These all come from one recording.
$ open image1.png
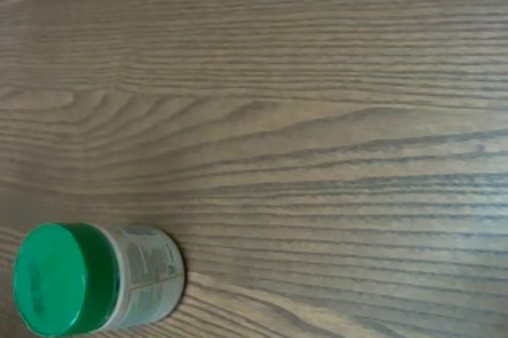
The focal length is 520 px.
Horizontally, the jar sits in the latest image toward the left.
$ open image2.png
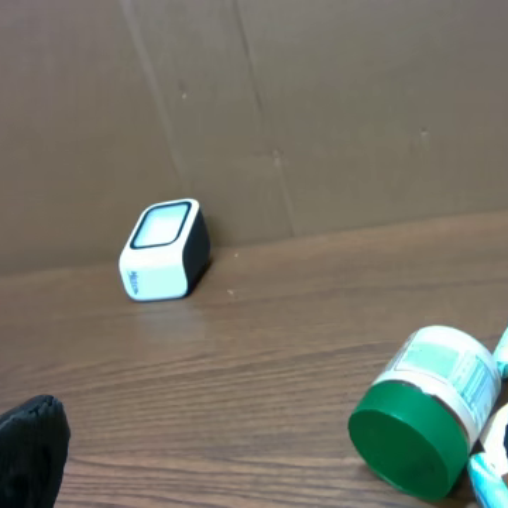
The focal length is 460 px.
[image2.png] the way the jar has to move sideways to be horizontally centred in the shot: left.
